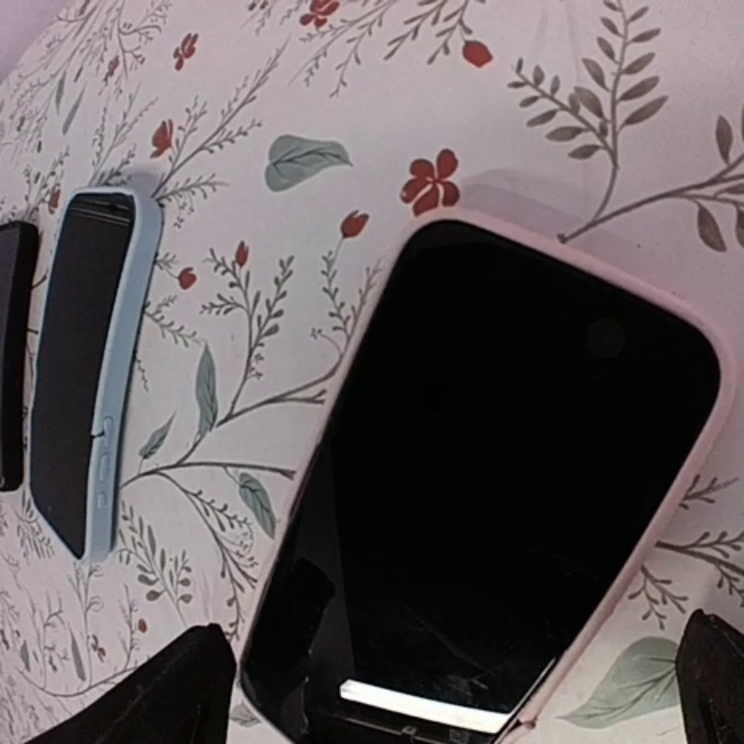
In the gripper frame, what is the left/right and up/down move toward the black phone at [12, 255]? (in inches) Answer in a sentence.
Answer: It's 9.2 in left and 2.1 in up in the gripper's frame.
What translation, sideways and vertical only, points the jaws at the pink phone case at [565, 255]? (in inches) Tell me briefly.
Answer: 0.8 in right and 2.6 in up in the gripper's frame.
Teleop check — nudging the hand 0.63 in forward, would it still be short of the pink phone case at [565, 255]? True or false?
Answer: true
